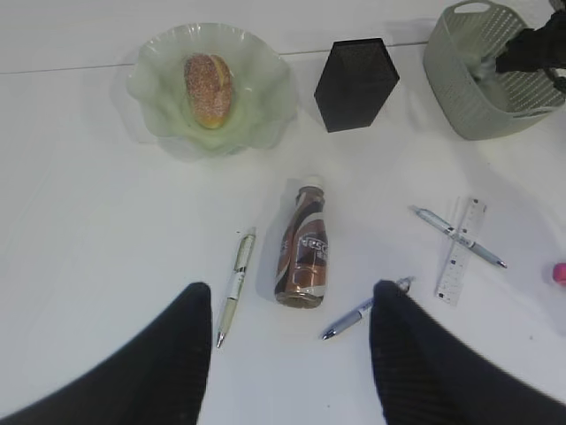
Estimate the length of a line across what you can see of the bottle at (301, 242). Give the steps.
Real size ≈ 5.5 cm
Edges: (281, 240), (327, 245)
Size in pixels = √((327 - 281)² + (245 - 240)²) = 46 px
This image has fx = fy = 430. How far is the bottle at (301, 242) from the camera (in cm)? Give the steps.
Depth = focal length · real size / size in pixels = 430 · 5.5 / 46 = 51.4 cm
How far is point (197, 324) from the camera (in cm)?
10.2
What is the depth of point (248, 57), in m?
0.631
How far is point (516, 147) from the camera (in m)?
0.696
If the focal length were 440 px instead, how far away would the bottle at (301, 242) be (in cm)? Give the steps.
Depth = focal length · real size / size in pixels = 440 · 5.5 / 46 = 52.6 cm
